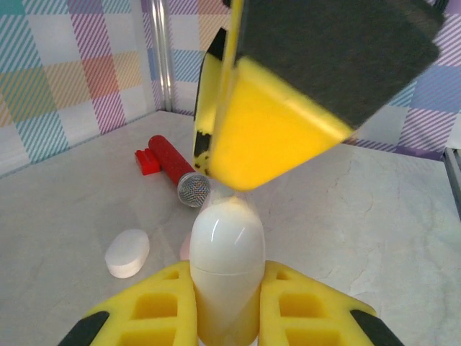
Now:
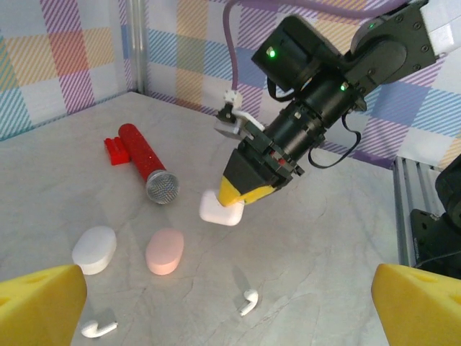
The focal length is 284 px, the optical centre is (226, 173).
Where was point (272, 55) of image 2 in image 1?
moved
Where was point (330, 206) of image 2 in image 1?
[377, 201]
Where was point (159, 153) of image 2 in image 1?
[189, 161]
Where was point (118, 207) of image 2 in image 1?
[150, 212]
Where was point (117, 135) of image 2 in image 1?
[147, 146]
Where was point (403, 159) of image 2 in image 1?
[454, 150]
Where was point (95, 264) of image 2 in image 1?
[127, 266]
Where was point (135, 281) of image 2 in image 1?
hidden
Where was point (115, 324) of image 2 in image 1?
hidden
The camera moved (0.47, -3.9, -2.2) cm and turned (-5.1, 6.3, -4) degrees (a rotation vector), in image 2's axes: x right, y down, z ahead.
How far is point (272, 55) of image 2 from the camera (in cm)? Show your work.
In image 1: it moved, so can't triangulate
Depth ≈ 30.7 cm
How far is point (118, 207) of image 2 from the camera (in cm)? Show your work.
In image 1: (150, 212)
Lens distortion: small
Corrected for the turn = (150, 212) rotated by (5.1, -6.3, 4) degrees = (114, 181)
Disparity in y = 181 - 207 = -26 px
Pixels from centre = 181 - 173 = 8 px
Depth = (focal length × move down - pixels from centre × move ahead) / disparity = (284 × (-3.9) - 8 × (-2.2)) / (-26) = (-1107.6 - (-17.6)) / (-26) = -1090 / (-26) = 41.9 cm
